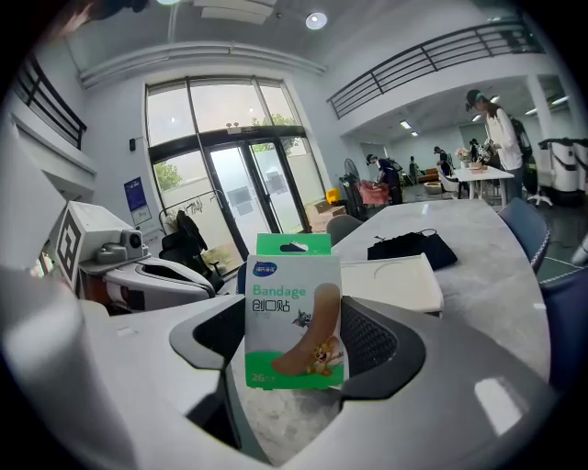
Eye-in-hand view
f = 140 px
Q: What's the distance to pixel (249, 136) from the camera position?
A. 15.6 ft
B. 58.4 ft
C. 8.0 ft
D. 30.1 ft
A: C
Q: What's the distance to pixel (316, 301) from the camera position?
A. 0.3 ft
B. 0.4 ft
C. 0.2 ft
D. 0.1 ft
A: A
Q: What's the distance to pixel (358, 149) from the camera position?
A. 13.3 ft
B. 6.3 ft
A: A
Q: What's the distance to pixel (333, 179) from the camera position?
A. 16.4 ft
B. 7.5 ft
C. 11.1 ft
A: C
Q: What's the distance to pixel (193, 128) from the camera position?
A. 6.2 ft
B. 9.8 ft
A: A
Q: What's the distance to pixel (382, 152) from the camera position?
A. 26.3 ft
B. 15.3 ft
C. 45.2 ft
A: B
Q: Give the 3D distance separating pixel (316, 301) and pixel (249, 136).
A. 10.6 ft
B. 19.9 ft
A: A
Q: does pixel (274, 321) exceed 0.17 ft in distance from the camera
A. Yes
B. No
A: A
